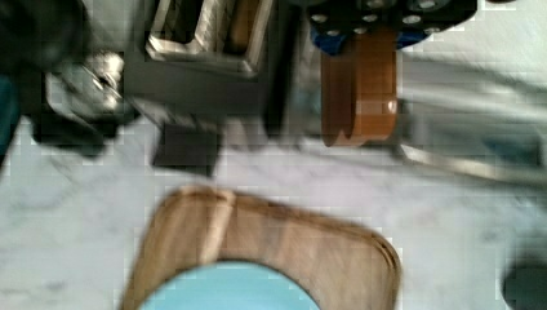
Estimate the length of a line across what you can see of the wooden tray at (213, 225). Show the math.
Actual size ≈ 30.2 cm
Opposite edges: (141, 248), (392, 248)
Size in pixels = 392 − 141 = 251 px
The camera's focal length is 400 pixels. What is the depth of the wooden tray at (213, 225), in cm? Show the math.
Distance = focal length × actual size / size in pixels = 400 × 30.2 / 251 = 48.1 cm
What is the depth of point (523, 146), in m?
0.324
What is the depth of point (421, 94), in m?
0.311
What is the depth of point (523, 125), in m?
0.317
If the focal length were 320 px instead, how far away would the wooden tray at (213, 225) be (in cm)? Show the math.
Distance = focal length × actual size / size in pixels = 320 × 30.2 / 251 = 38.5 cm
